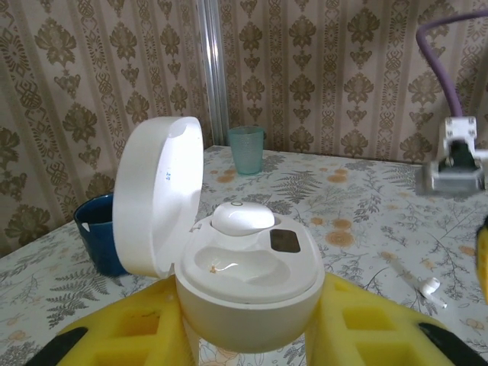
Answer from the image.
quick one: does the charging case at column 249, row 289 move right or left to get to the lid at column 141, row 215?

left

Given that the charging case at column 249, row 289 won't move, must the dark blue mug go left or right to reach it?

right

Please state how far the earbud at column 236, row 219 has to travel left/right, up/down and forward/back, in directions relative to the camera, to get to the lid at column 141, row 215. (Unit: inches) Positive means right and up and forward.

-0.8, 0.2, -1.1

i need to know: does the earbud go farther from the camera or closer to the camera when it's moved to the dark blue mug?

farther

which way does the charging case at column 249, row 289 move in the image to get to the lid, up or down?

up

